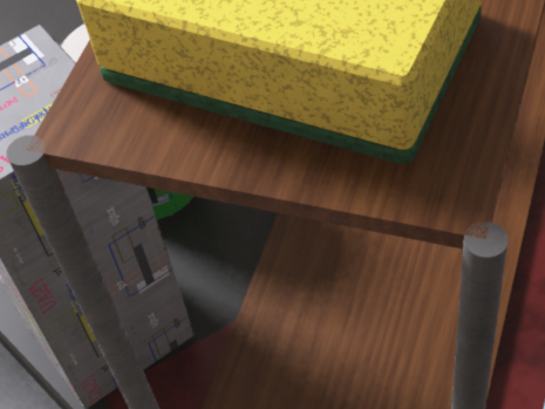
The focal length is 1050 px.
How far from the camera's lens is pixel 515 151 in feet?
2.194

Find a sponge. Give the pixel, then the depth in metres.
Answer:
(292, 29), 0.311 metres

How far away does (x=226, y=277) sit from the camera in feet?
2.110

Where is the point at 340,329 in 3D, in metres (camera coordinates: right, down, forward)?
(0.039, 0.072, 0.603)

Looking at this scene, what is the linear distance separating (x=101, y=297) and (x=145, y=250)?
130mm

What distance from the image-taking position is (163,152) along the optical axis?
33.8 centimetres

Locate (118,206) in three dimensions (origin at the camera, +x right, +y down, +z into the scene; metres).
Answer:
(-0.073, 0.001, 0.504)

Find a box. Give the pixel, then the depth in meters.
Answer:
(106,210), 0.500 meters

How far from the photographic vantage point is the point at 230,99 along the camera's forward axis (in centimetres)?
33.6

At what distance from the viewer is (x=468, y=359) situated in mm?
351

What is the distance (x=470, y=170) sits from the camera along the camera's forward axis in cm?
32.1

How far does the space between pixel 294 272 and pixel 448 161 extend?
0.314 meters

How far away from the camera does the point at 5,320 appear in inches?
25.25

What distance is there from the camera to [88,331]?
0.552 m

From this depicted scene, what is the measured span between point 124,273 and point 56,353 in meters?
0.056
